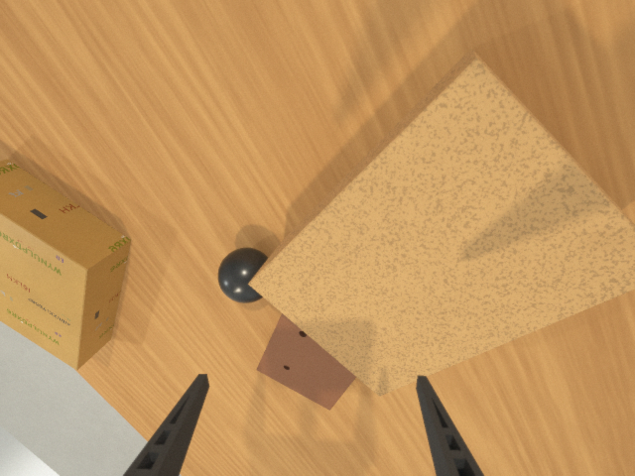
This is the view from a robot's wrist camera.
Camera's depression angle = 54°
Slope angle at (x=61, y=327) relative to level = 0°
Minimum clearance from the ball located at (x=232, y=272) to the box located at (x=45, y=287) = 11 cm
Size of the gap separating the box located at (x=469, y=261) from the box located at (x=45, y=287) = 16 cm
